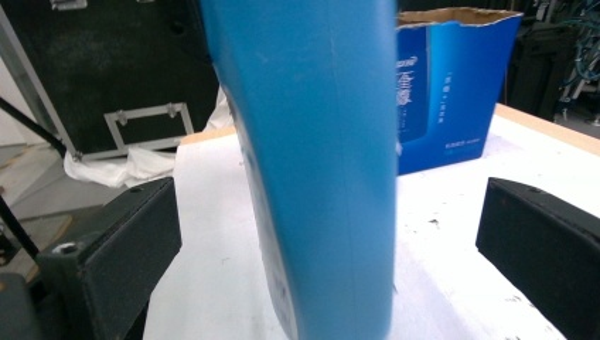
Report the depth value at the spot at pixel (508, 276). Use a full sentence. The camera sees the spot at pixel (508, 276) at a depth of 8cm.
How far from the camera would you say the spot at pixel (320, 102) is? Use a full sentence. From where the picture was taken, the spot at pixel (320, 102) is about 7cm away.
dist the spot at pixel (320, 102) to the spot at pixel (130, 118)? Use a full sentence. A straight line from the spot at pixel (320, 102) to the spot at pixel (130, 118) would be 204cm long.
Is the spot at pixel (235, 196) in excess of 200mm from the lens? Yes
